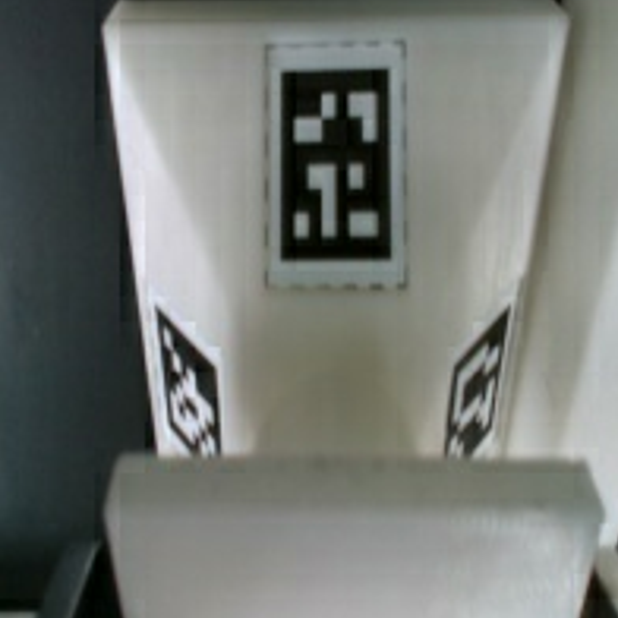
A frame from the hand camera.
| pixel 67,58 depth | 10.3 centimetres |
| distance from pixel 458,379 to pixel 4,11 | 9.6 centimetres |
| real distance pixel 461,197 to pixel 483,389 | 2.1 centimetres |
